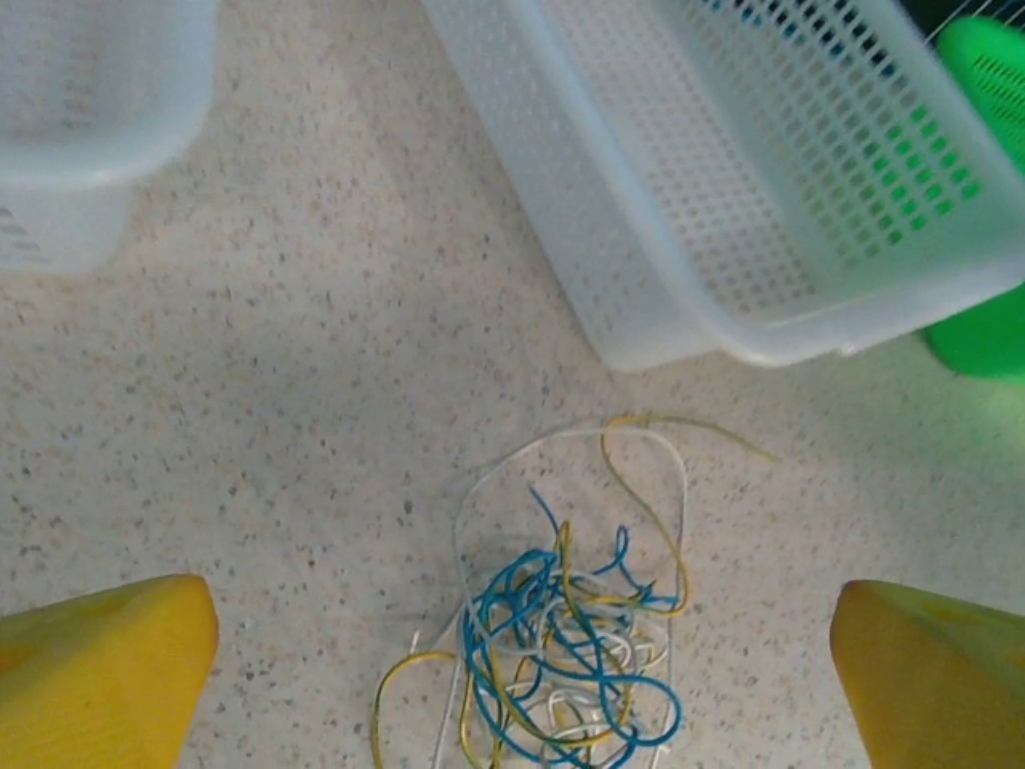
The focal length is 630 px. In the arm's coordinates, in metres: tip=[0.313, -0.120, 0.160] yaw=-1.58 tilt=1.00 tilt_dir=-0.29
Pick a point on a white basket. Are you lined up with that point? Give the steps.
White basket: at (759, 180)
Where the gripper would land if lowered straight down: (352, 657)
Offset right in the picture ≈ 0.217 m
Offset up in the picture ≈ 0.284 m
Picture right, in the arm's axes = (cos(yaw), sin(yaw)) = (cos(-1.58), sin(-1.58)) = (-0.009, -1.000)
Picture up, in the arm's axes = (-sin(yaw), cos(yaw)) = (1.000, -0.009)
Move = offset right * picture right + offset up * picture up = 0.217 * (-0.009, -1.000) + 0.284 * (1.000, -0.009) = (0.282, -0.220) m
Target = tip + move = (0.313, -0.120) + (0.282, -0.220) = (0.595, -0.340) m
Distance to move = sqrt(0.282^2 + (-0.220)^2) = 0.358 m
Lined up (within 0.02 m)? 0.358 >= 0.02, so no
